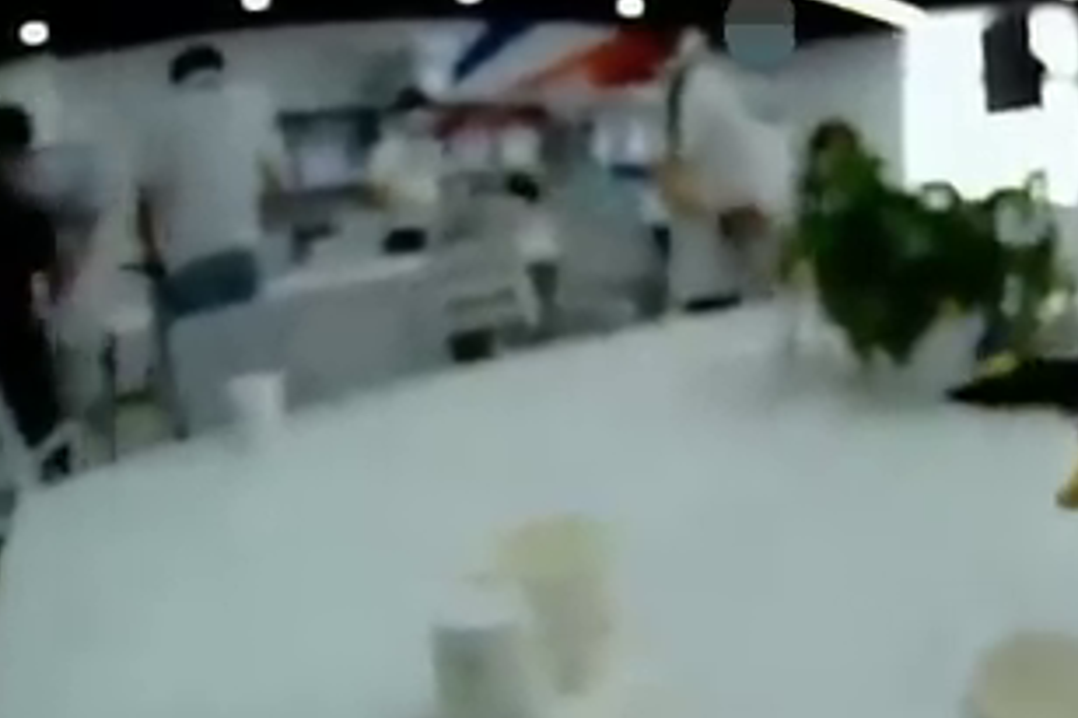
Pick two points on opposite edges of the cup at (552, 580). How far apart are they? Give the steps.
Real span: about 10.2 cm
Edge pixels: (548, 520), (560, 691)
Span in the image = sqrt((560 - 548)^2 + (691 - 520)^2) = 171 px
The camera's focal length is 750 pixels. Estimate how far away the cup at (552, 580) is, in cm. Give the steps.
Depth = focal length * real span / span in the image = 750 * 10.2 / 171 = 44.7 cm
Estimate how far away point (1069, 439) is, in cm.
75.9
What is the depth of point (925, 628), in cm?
46.2
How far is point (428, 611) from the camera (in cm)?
51.9
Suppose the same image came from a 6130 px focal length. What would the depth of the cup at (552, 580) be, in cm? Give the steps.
Depth = focal length * real span / span in the image = 6130 * 10.2 / 171 = 365.6 cm
